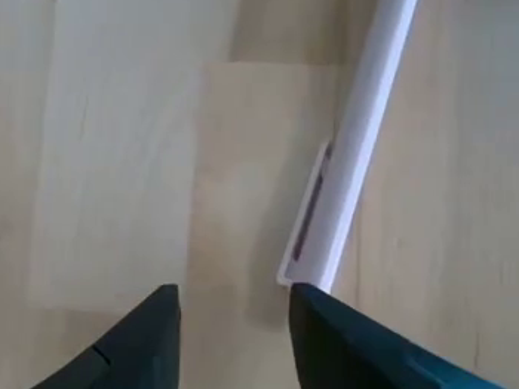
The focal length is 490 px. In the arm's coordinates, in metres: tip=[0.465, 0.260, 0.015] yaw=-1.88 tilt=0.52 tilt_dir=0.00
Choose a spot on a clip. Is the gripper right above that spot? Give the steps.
Clip: at (319, 235)
Going straight down, the gripper lands at: (246, 302)
Gap right in the picture ≈ 0.019 m
Gap up in the picture ≈ 0.017 m
Picture right, in the arm's axes = (cos(yaw), sin(yaw)) = (cos(-1.88), sin(-1.88)) = (-0.304, -0.953)
Picture up, in the arm's axes = (-sin(yaw), cos(yaw)) = (0.953, -0.304)
Move = gap right · picture right + gap up · picture up = 0.019 · (-0.304, -0.953) + 0.017 · (0.953, -0.304) = (0.010, -0.023) m
New position = tip + move = (0.465, 0.260) + (0.010, -0.023) = (0.475, 0.237) m
Length of the move = √(0.010² + (-0.023)²) = 0.025 m
Lined up (within 0.02 m)? 0.025 ≥ 0.02, so no
